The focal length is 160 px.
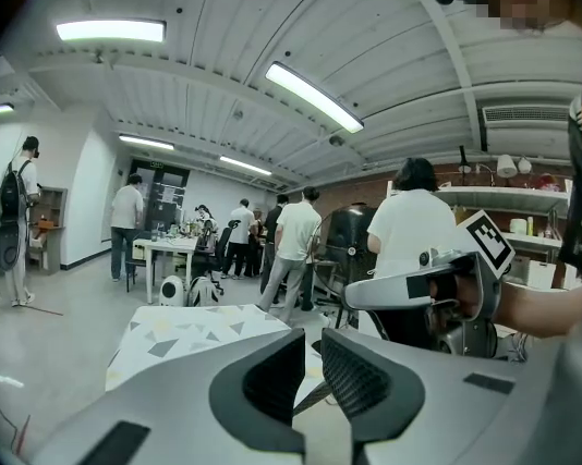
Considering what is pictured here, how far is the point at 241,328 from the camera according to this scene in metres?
0.639

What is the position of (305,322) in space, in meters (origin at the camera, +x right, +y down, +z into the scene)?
(0.181, 1.232, 2.045)

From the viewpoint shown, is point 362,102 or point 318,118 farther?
point 318,118

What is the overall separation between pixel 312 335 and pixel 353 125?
2.589 metres

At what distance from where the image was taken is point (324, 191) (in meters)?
4.023

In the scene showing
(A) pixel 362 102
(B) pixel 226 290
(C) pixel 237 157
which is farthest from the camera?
(C) pixel 237 157

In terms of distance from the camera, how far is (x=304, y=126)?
2315 mm

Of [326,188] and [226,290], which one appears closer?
[226,290]

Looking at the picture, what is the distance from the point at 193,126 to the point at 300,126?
2271 millimetres

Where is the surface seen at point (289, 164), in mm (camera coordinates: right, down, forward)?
(-64, -1757, 4174)

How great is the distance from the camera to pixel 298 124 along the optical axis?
2.270m

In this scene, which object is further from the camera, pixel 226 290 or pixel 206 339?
pixel 226 290

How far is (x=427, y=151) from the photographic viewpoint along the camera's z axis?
2.112 metres

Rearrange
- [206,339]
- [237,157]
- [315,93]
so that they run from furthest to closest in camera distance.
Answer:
[237,157], [315,93], [206,339]

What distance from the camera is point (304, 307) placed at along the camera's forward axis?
2477 millimetres

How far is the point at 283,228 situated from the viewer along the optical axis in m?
1.874

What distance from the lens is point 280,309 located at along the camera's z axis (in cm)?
236.6

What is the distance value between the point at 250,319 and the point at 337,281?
102.86 inches

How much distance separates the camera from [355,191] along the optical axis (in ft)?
10.410

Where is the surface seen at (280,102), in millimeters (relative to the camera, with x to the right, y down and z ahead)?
(-189, -1863, 2078)

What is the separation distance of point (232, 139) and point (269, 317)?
3.732m

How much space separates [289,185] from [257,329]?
4.794 meters

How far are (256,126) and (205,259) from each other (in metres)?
2.445
